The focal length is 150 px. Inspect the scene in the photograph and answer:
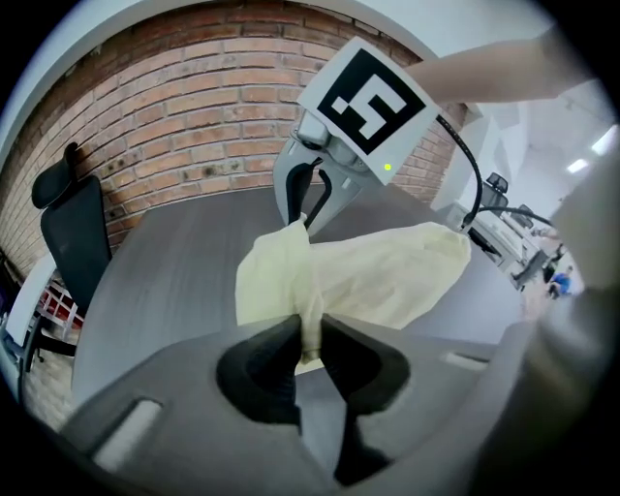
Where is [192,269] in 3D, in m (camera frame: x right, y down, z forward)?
(-0.226, 0.049, 0.236)

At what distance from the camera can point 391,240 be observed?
33.9 centimetres

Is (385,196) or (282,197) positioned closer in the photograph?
(282,197)

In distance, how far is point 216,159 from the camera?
1.343ft

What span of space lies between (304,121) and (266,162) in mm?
459

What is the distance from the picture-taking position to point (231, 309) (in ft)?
0.639

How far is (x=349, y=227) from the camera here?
14.85 inches

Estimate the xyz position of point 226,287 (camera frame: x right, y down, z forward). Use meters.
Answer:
(-0.140, 0.072, 0.221)

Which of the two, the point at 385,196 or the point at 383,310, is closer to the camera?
the point at 383,310

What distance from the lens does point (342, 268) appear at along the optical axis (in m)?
0.266

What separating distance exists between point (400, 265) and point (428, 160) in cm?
93.2

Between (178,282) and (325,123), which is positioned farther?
(178,282)

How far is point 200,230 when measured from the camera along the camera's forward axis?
32.5 centimetres

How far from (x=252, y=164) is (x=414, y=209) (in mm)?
648

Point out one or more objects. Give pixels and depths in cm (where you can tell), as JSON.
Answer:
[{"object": "cloth", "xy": [368, 275], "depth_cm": 25.5}, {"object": "brick wall", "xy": [193, 106]}, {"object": "black office chair", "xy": [73, 232]}]

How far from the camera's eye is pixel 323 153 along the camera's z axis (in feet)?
0.428

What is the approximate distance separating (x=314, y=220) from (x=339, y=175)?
6.1cm

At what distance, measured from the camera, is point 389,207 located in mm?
495
